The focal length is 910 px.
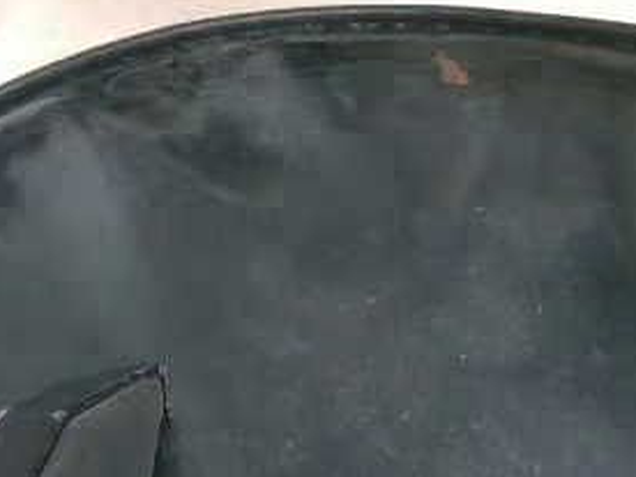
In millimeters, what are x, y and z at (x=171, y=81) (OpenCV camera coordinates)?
(-23, -25, 149)

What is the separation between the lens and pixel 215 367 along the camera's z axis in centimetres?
11.8

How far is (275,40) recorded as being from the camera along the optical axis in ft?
0.51

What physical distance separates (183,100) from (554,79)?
58 mm

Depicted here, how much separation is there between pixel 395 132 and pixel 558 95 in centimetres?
2.6

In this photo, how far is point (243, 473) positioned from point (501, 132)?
0.214ft

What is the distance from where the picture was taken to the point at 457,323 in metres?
0.12

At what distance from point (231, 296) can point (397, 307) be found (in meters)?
0.02

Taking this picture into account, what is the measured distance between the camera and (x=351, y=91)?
0.479ft

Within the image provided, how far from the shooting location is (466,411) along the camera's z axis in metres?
0.11

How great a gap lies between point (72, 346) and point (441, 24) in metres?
0.08

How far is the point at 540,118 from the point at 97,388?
0.08 metres

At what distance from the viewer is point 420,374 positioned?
0.376 feet

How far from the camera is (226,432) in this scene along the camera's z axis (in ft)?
0.36

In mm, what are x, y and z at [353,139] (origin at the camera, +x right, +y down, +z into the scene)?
(6, -15, 140)

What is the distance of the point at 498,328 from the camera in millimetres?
118

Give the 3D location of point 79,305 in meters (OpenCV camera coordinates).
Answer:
(-0.032, 0.009, 0.125)

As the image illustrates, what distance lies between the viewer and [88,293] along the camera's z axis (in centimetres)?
12.6
